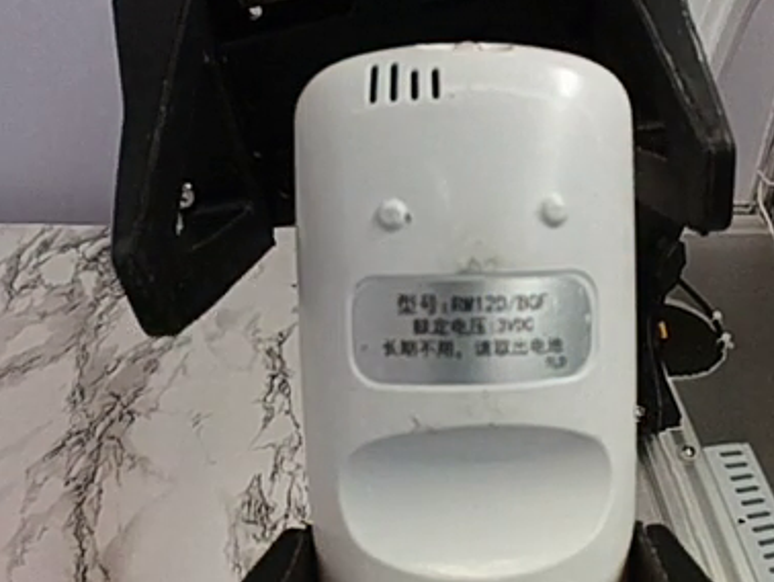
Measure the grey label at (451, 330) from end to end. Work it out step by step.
Actual size ≈ 2.8 cm
Edges: (353, 332), (592, 328)
Size in the image = √((592 − 353)² + (332 − 328)²) = 239 px
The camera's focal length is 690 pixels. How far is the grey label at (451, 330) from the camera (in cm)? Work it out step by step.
Distance = focal length × actual size / size in the image = 690 × 2.8 / 239 = 8.1 cm
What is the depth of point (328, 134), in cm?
8.2
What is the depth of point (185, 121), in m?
0.11
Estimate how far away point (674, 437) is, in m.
0.46
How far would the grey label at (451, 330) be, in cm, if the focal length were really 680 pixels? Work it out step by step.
Distance = focal length × actual size / size in the image = 680 × 2.8 / 239 = 8.0 cm
